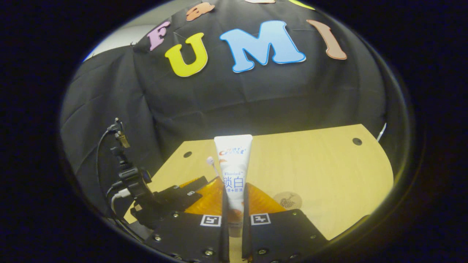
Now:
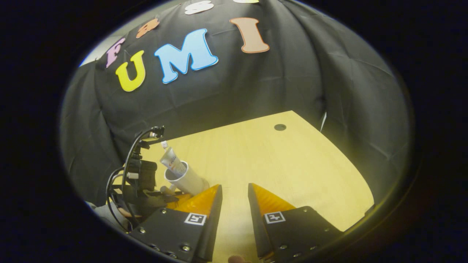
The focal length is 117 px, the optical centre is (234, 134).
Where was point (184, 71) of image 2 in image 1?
[263, 61]
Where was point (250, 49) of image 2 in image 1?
[333, 55]
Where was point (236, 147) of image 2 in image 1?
[323, 158]
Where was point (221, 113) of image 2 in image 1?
[300, 117]
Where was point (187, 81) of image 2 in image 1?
[267, 74]
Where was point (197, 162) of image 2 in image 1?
[282, 173]
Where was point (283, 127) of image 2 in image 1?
[360, 142]
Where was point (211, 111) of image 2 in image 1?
[290, 113]
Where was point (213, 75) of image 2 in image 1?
[299, 74]
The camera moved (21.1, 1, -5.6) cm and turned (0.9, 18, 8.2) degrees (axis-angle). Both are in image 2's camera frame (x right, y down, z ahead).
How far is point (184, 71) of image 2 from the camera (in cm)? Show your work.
Same point in image 1: (263, 61)
Lens distortion: too large to triangulate
Depth: about 50.7 cm
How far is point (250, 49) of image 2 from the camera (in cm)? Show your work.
Same point in image 1: (333, 55)
Lens distortion: too large to triangulate
Depth: about 43.4 cm
